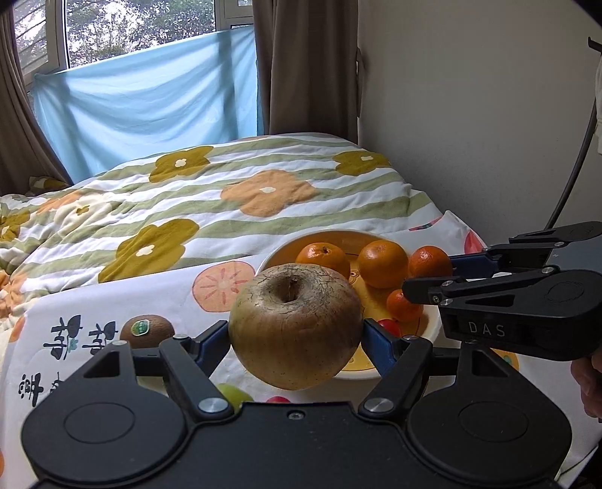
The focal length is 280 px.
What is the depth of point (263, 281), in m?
0.140
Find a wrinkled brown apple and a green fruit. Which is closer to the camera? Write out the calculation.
Wrinkled brown apple: at (295, 319), depth ≈ 11.8 cm
Green fruit: at (233, 392), depth ≈ 19.0 cm
Depths: 11.8 < 19.0
Answer: wrinkled brown apple
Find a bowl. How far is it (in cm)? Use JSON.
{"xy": [350, 240], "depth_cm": 35.0}
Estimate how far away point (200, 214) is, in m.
0.760
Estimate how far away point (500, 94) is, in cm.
54.3
